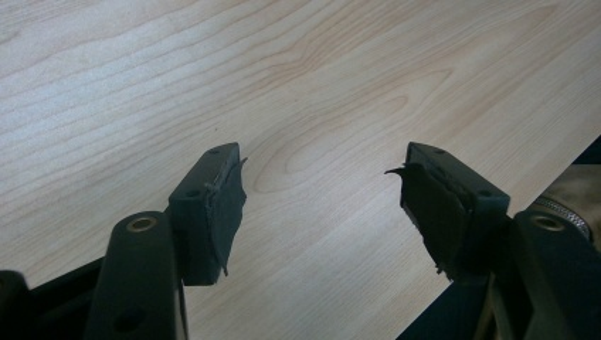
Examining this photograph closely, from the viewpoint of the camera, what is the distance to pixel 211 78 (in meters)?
0.176

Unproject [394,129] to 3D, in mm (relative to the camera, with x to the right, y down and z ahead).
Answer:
(64, -28, 211)

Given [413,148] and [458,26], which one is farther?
[458,26]

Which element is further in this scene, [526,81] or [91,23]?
[526,81]

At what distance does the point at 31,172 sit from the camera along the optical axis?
146mm

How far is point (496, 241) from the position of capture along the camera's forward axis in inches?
3.01

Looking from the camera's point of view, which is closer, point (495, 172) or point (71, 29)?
point (71, 29)

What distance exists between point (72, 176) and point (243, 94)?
0.317ft

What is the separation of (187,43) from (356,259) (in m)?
0.163

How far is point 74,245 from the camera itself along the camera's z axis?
148 millimetres

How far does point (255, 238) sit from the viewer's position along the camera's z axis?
0.175 m

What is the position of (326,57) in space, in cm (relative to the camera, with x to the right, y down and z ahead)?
(1.7, -7.4, 20.0)

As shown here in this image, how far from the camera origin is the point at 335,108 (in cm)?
19.8

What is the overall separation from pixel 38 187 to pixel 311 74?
157mm

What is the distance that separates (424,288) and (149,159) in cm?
19.0

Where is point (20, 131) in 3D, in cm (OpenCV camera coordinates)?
(-13.4, -1.9, 14.6)

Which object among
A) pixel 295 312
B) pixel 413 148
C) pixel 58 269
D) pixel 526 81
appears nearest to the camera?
pixel 413 148

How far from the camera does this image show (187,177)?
0.283 feet

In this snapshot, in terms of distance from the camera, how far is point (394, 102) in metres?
0.213

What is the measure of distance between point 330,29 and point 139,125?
13.3 cm

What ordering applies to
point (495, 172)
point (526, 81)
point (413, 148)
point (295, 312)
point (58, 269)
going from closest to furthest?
point (413, 148) → point (58, 269) → point (295, 312) → point (495, 172) → point (526, 81)

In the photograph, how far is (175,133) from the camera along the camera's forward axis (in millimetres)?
167

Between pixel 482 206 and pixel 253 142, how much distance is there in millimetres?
130
